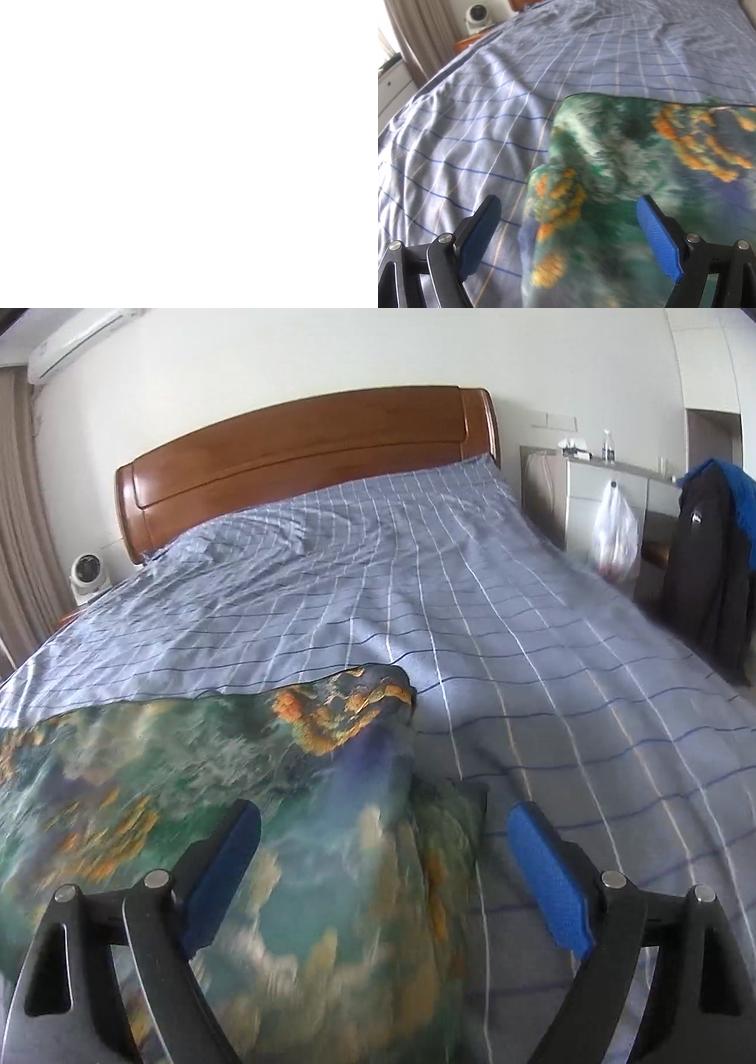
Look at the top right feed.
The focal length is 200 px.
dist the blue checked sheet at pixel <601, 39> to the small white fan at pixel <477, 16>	1470 mm
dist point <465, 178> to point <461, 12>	2087 mm
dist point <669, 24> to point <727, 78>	499 mm
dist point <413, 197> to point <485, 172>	140 mm
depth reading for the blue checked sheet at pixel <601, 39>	490 mm
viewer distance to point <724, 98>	254 mm
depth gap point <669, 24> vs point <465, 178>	371 mm
